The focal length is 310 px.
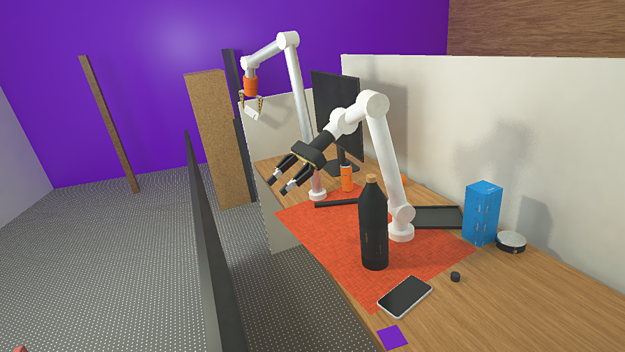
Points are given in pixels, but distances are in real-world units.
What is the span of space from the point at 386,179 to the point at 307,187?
0.626 m

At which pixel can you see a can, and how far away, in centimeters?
(510, 242), 97.8 centimeters

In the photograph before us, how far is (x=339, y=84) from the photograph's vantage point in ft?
4.824

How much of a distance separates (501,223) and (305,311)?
1.140 m

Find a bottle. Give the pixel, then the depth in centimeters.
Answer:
(373, 225), 91.3 centimeters

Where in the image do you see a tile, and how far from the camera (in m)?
(391,337), 0.766 m

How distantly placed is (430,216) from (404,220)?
211 millimetres

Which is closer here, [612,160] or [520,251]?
[612,160]

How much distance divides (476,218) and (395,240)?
0.890ft

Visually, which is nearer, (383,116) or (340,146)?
(383,116)

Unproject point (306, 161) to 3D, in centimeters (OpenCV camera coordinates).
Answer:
(-1.8, -4.3, 94.9)

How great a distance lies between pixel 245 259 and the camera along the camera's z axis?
2.292 m

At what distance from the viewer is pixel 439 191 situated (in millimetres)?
1462

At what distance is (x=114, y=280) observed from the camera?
2.255 m

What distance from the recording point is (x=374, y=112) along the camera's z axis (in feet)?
2.906

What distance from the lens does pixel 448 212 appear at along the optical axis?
122.1 cm

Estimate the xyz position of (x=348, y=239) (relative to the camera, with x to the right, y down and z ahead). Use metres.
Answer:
(0.132, 0.233, 1.149)

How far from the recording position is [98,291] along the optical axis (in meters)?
2.167

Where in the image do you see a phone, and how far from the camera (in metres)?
[404, 297], 0.866 metres

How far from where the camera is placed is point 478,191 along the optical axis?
0.964m

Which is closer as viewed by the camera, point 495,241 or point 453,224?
point 495,241
